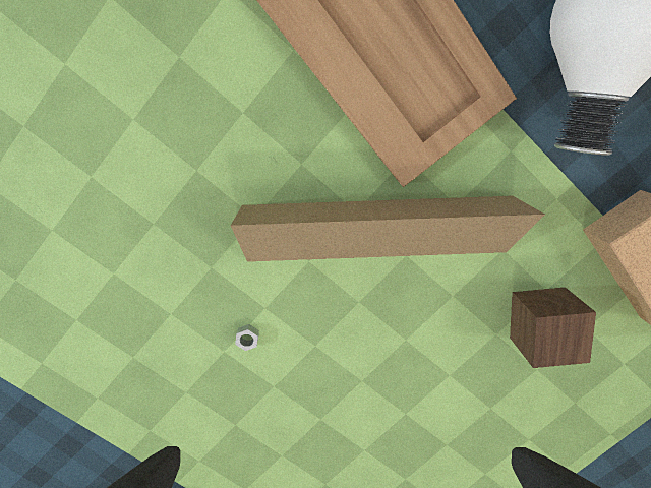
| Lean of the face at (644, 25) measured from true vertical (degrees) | 71 |
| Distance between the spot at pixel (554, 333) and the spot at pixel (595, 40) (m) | 0.146 |
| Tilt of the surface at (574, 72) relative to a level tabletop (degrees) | 76 |
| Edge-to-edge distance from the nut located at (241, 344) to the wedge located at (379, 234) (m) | 0.040 |
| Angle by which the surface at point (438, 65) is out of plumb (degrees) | 90 |
